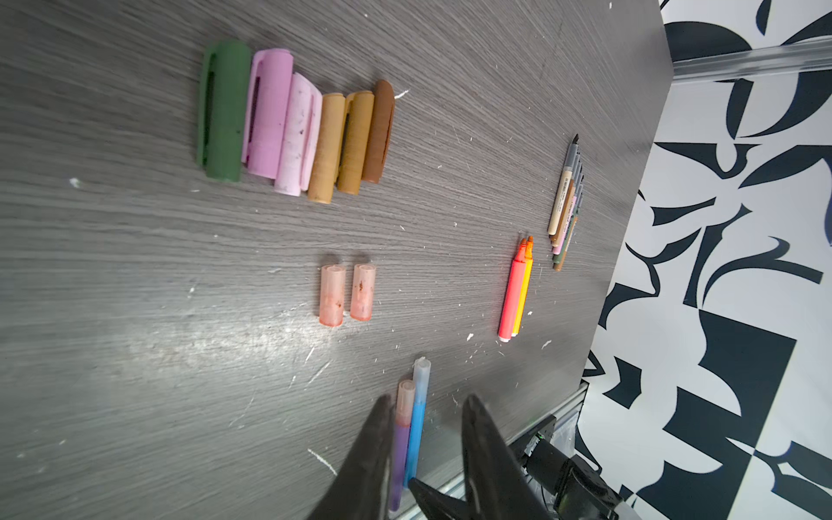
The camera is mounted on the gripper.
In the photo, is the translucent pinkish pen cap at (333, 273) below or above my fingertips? The translucent pinkish pen cap at (333, 273) appears above the fingertips in the photo.
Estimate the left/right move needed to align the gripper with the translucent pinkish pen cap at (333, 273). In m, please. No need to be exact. For the translucent pinkish pen cap at (333, 273): 0.06m to the left.
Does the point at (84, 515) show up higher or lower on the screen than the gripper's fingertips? The point at (84, 515) is lower in the image.
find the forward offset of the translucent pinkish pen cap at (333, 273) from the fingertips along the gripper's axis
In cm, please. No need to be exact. 9cm from the fingertips.
